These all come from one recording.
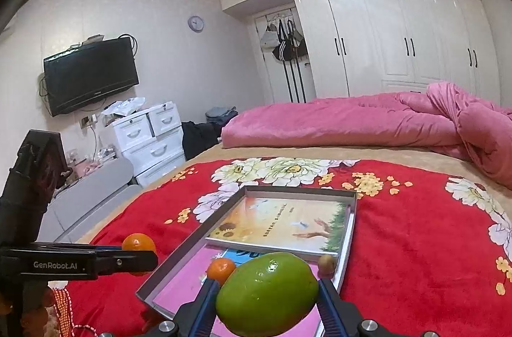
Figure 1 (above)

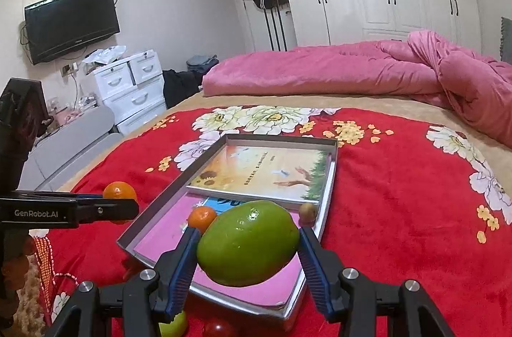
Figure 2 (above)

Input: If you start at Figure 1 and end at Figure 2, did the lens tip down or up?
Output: down
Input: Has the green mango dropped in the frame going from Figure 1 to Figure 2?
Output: no
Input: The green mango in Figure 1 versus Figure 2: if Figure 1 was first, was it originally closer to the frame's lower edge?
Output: yes
